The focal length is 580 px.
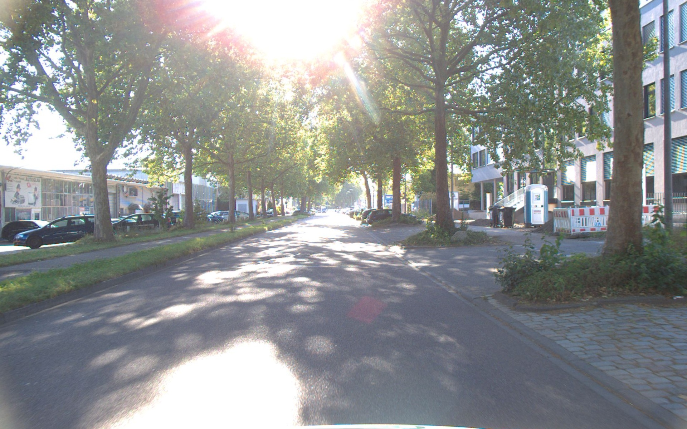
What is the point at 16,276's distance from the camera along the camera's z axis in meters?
11.8

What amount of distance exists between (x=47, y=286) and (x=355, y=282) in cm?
597

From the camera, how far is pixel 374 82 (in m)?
23.5

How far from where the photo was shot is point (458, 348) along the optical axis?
21.6 ft

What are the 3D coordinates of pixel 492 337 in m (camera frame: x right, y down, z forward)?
(1.75, 1.47, 7.03)

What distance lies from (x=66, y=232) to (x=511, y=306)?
2650 cm

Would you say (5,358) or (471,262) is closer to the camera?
(5,358)

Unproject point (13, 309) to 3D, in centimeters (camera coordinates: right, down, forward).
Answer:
(-532, 148, 914)

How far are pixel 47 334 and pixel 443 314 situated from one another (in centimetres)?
552

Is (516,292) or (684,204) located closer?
(516,292)

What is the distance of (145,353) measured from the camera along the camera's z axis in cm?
626

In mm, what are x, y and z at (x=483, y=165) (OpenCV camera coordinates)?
(16023, -5143, 68875)

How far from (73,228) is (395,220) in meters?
23.8

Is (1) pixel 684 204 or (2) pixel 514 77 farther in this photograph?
(1) pixel 684 204

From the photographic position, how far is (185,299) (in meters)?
10.2

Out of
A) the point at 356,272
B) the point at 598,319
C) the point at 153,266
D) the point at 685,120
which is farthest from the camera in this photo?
the point at 685,120

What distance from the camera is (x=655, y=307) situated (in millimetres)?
8085

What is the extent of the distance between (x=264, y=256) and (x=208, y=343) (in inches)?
531

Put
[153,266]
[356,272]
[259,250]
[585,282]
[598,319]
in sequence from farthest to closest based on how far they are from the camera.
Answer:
[259,250] → [153,266] → [356,272] → [585,282] → [598,319]

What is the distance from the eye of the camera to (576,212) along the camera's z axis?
21.9 m

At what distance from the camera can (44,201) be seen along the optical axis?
5099 cm

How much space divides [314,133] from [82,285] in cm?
3777

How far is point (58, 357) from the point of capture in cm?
622
